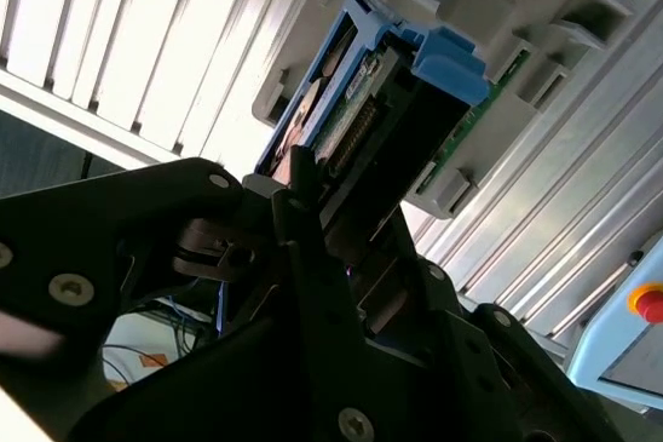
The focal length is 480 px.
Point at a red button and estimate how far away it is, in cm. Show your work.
Pixel: (656, 306)
Edges: (656, 291), (656, 322)
Apparent size = 322 − 291 = 31 px
Actual size ≈ 2.9 cm
Depth = focal length × actual size / apparent size = 480 × 2.9 / 31 = 44.9 cm
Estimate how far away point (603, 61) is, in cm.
37.6
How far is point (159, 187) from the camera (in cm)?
10.0
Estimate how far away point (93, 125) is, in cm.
42.3
